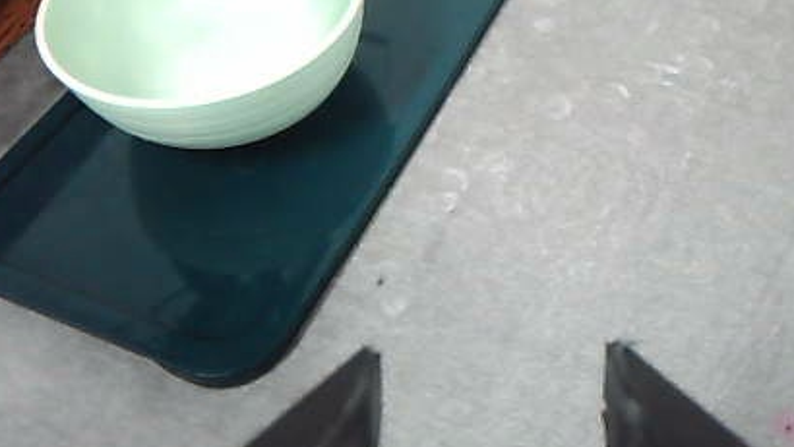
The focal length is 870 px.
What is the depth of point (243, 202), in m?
0.369
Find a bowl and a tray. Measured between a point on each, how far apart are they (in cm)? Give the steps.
Bowl: at (204, 26), depth ≈ 41.5 cm
Tray: at (194, 258), depth ≈ 35.2 cm
Difference in the image plane ≈ 10.5 cm
Depth difference = 41.5 - 35.2 = 6.3 cm
Straight-line distance = √(difference in the image plane² + depth difference²) = √(10.5² + 6.3²) = 12.2 cm
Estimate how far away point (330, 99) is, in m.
0.405
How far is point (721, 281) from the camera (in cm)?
34.0
